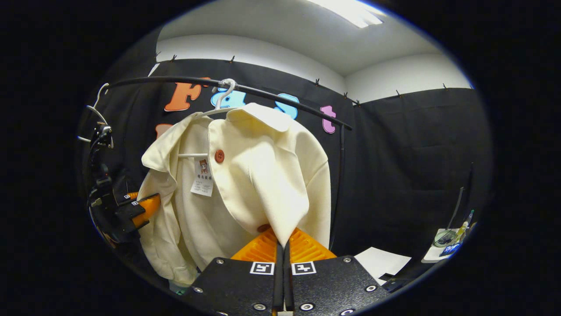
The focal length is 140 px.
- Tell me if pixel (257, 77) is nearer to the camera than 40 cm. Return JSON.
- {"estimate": false}
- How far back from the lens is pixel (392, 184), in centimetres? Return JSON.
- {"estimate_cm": 93.0}
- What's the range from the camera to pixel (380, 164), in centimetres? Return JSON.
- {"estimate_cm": 108.3}
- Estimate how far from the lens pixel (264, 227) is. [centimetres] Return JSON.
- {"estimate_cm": 12.3}
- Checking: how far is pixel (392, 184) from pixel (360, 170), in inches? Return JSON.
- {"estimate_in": 15.1}
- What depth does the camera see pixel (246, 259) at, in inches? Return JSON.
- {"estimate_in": 2.8}
